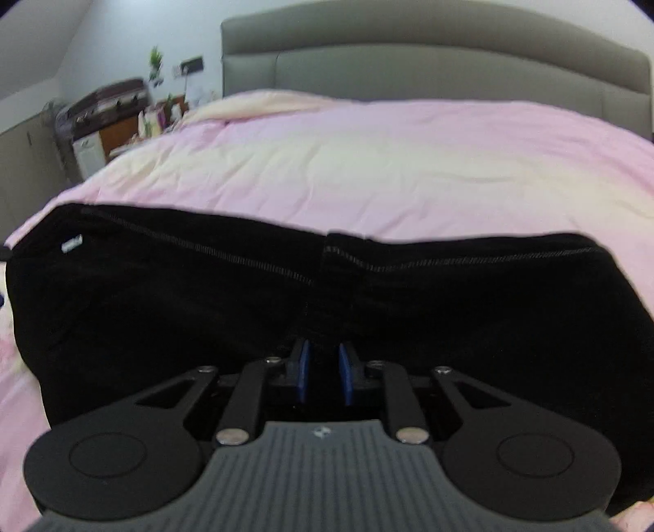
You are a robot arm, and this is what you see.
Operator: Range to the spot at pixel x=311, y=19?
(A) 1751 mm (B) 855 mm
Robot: B
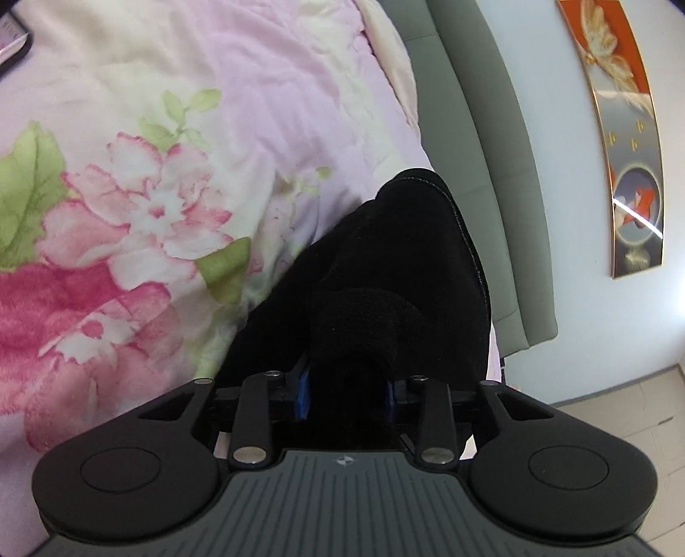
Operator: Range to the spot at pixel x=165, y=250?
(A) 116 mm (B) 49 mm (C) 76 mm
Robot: A
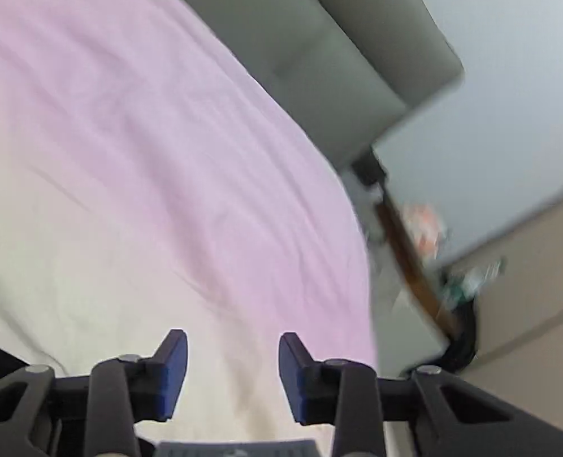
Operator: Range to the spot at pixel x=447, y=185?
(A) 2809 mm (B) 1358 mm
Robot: B
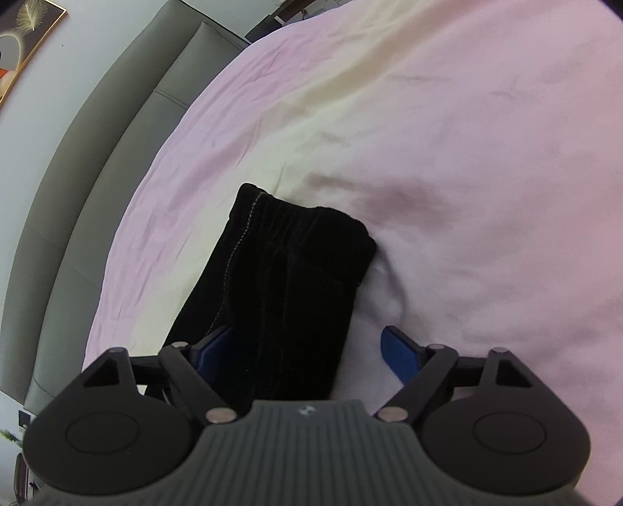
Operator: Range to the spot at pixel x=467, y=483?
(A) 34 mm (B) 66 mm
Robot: A
